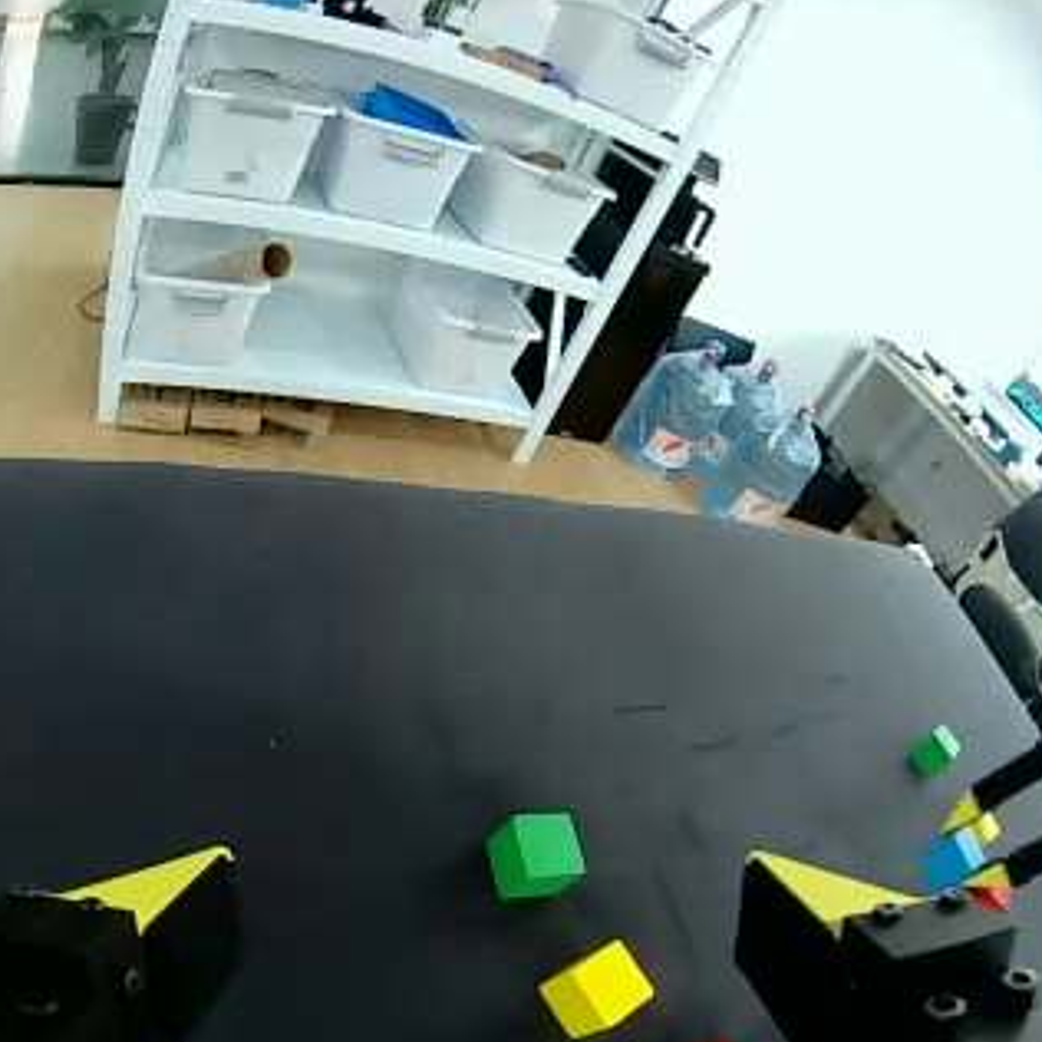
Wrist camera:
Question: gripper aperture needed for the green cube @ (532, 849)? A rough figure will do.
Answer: 4 cm

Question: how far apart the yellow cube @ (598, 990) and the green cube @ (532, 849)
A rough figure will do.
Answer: 7 cm

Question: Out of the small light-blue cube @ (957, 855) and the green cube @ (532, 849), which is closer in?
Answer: The green cube

